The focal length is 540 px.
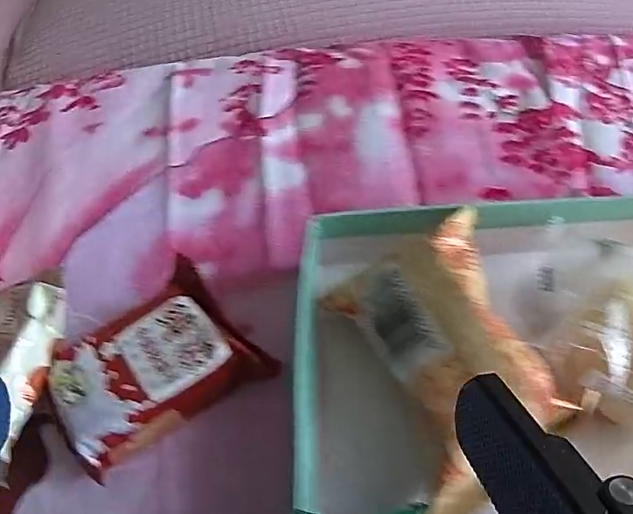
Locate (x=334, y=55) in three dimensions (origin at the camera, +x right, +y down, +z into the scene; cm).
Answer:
(1.3, -12.1, 31.1)

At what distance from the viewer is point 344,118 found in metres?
0.27

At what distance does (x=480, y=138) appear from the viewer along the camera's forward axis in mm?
266

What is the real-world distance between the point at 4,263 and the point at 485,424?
0.728 ft

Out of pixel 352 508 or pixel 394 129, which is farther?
pixel 394 129

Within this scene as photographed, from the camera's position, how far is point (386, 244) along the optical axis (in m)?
0.21

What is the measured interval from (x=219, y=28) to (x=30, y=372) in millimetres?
267

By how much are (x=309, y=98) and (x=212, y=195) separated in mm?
84

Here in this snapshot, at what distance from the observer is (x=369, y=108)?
0.911ft

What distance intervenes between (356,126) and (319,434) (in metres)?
0.16

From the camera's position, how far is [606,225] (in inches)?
8.49

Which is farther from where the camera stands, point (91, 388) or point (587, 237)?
point (587, 237)

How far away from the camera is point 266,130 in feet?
0.89

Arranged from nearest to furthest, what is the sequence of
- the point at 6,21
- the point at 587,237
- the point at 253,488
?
1. the point at 253,488
2. the point at 587,237
3. the point at 6,21

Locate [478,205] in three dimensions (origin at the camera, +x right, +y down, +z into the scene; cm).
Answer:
(6.4, -1.9, 20.5)

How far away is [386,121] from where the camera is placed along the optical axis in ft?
0.89

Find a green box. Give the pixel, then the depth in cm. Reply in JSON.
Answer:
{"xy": [552, 207], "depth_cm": 20.7}

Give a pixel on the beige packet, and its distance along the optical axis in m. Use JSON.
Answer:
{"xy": [17, 344], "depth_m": 0.166}

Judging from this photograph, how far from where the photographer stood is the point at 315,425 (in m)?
0.18
